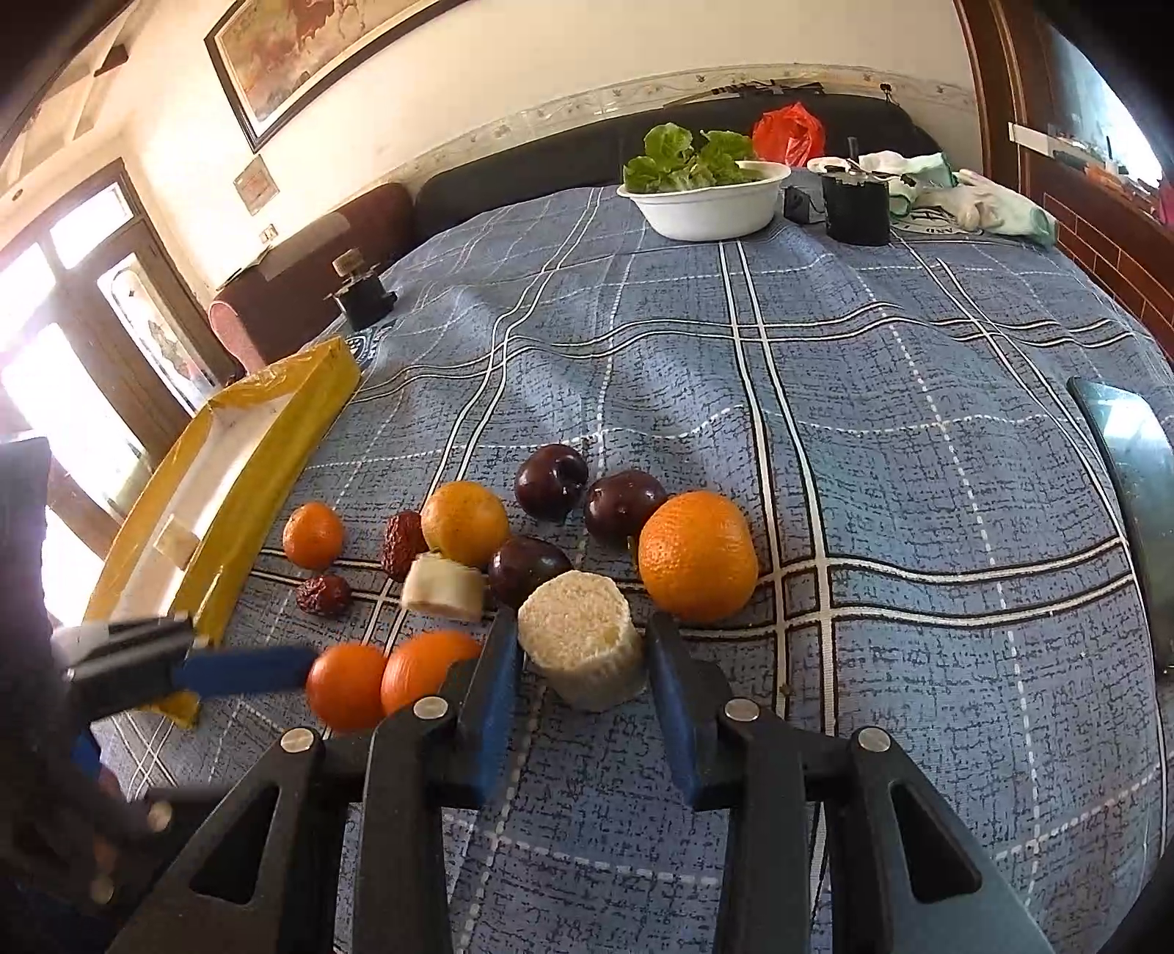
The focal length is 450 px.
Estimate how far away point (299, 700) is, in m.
0.153
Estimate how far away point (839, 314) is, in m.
0.200
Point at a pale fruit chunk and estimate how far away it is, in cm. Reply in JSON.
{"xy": [580, 639], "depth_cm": 10.6}
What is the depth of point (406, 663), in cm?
10.9
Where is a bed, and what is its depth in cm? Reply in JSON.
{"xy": [917, 440], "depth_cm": 14.0}
